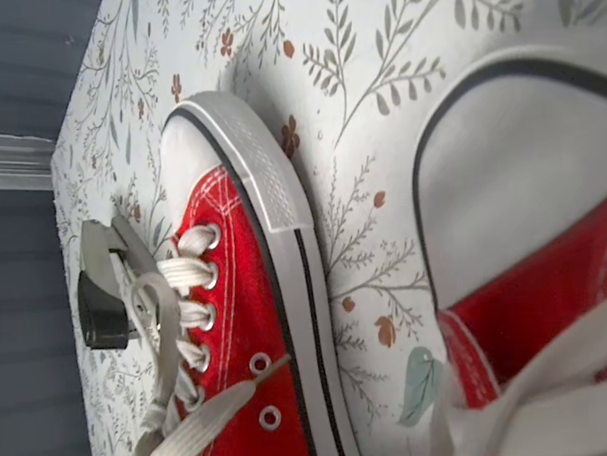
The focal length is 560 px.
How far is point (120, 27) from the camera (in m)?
0.441
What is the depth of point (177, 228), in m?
0.272
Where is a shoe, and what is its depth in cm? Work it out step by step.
Pixel: (249, 449)
Edge pixels: (136, 448), (342, 398)
Apparent span = √((342 - 136)² + (448 - 398)²) = 212 px
True span ≈ 8.2 cm
Depth = focal length · true span / apparent span = 560 · 8.2 / 212 = 21.7 cm
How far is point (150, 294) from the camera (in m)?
0.245
